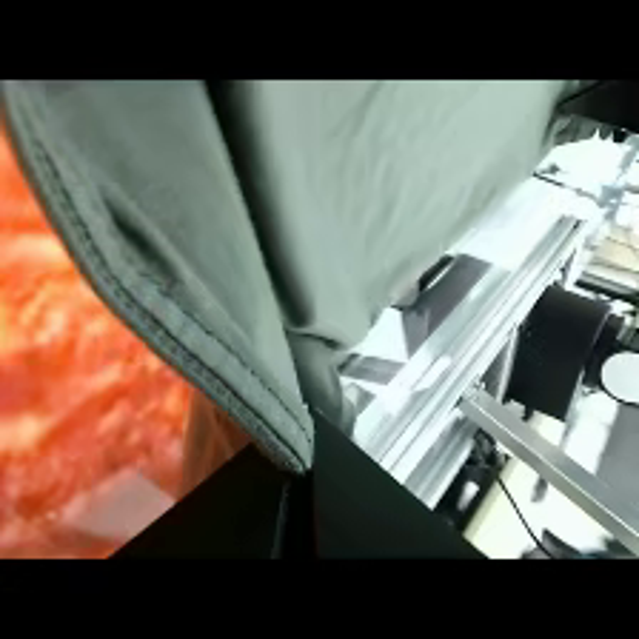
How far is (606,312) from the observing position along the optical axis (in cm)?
71.1

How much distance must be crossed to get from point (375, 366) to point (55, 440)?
0.28 meters

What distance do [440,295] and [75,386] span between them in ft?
1.20

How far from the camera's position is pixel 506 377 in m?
0.76

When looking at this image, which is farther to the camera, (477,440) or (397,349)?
(477,440)

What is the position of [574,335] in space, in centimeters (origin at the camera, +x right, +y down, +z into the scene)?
(28.5, 0.5, 70.6)

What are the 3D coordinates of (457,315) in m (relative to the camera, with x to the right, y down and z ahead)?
(0.134, -0.013, 0.574)

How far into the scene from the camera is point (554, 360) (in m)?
0.72

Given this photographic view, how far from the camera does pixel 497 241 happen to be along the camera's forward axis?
0.62 m

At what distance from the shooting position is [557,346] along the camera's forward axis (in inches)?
28.22

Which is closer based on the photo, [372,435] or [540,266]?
[372,435]

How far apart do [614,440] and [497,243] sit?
1316 millimetres

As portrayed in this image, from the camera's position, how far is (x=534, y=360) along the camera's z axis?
740mm

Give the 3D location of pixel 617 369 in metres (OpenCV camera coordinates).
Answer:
(0.325, 0.040, 0.696)

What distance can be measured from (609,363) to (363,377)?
0.35 meters

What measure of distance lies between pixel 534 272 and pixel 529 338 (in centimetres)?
7.5

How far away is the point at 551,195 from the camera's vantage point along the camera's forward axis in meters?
0.70

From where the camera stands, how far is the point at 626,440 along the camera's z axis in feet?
5.59

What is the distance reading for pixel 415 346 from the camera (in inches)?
20.54

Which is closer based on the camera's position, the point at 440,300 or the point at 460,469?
the point at 440,300

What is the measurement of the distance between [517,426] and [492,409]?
0.087 feet
